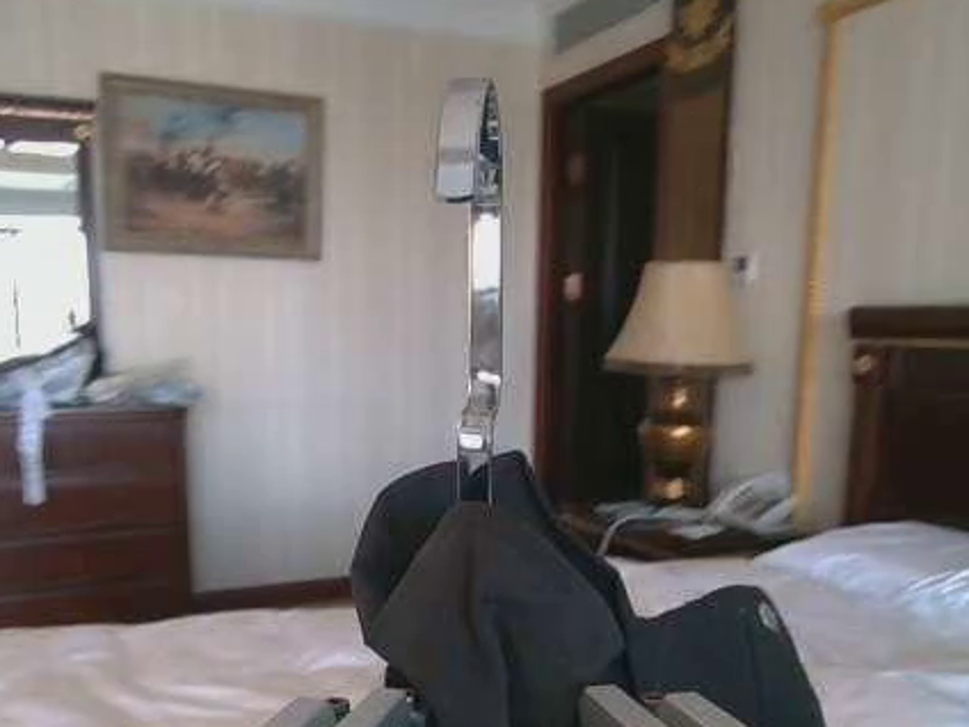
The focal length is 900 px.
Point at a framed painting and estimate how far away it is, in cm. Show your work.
Position in the image: (213, 170)
Edge pixels: (102, 162), (322, 170)
Span in the image = √((322 - 102)² + (170 - 162)²) = 220 px
True span ≈ 81.1 cm
Depth = focal length · true span / span in the image = 900 · 81.1 / 220 = 331.8 cm
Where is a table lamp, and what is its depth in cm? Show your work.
Position in the image: (677, 341)
Edge pixels: (643, 468), (708, 261)
Span in the image = √((708 - 643)² + (468 - 261)²) = 217 px
True span ≈ 66.4 cm
Depth = focal length · true span / span in the image = 900 · 66.4 / 217 = 275.4 cm
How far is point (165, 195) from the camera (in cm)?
330.6
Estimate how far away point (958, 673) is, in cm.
123.9
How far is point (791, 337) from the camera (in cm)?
261.9
